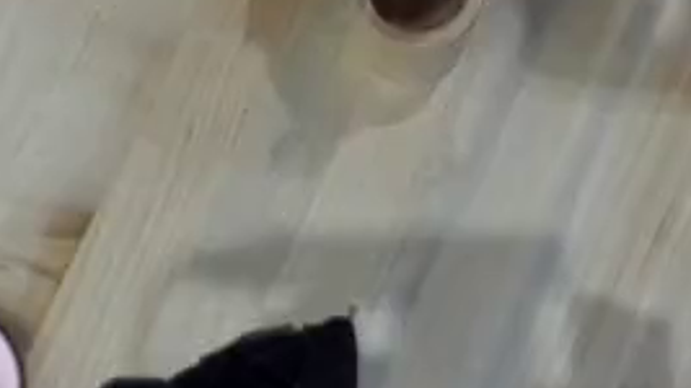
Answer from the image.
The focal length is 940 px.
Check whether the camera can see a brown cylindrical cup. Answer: Yes
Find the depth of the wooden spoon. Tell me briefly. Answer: I can't see the wooden spoon here.
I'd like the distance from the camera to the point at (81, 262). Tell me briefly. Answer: From the viewpoint of this photo, the point at (81, 262) is 17.7 inches away.
